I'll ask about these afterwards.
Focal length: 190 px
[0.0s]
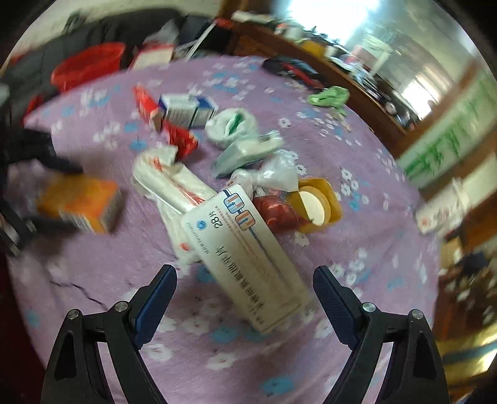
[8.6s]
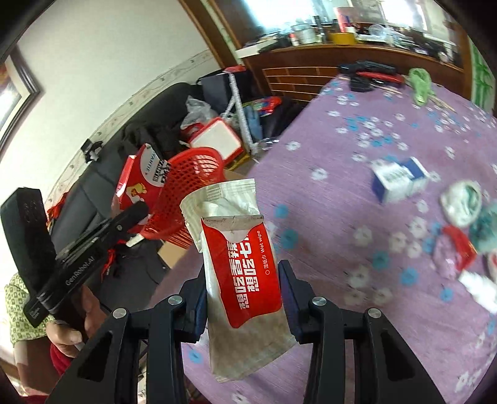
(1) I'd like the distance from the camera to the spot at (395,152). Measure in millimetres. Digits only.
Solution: 223
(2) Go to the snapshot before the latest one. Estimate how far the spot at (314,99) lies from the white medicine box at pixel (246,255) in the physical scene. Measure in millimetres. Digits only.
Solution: 479
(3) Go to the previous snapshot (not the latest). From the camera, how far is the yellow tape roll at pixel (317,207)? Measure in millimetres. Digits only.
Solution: 248
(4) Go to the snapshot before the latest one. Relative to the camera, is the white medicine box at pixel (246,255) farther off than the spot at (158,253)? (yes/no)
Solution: no
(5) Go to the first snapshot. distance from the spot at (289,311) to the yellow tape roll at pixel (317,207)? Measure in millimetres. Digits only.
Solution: 157
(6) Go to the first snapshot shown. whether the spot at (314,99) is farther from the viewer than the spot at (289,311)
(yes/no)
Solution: yes
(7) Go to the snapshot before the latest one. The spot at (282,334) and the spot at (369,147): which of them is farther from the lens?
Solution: spot at (369,147)
